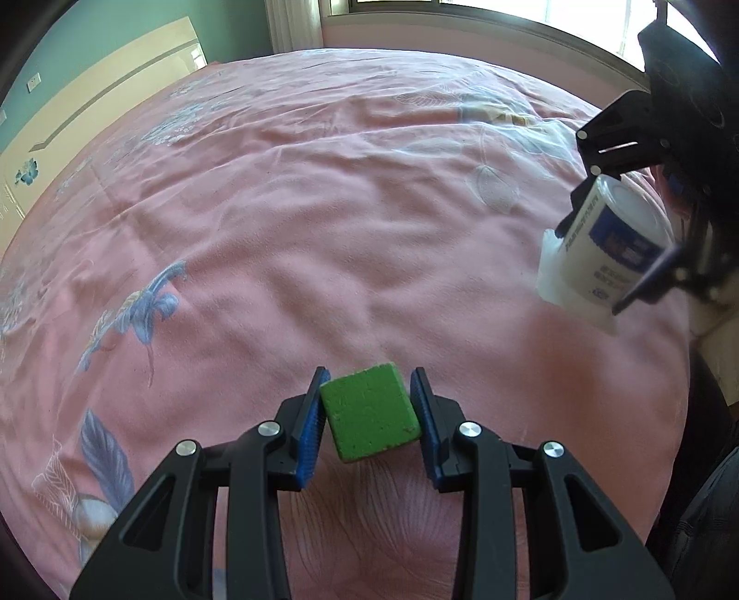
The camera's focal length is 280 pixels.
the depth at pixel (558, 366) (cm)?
About 12.5 centimetres.
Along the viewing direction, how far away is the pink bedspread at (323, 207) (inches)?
About 7.7 inches.
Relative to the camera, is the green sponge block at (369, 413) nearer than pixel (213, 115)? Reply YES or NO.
YES.
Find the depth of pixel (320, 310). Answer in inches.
About 6.2 inches.
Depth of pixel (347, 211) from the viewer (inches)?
About 7.6 inches.
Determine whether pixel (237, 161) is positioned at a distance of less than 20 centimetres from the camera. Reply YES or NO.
NO.
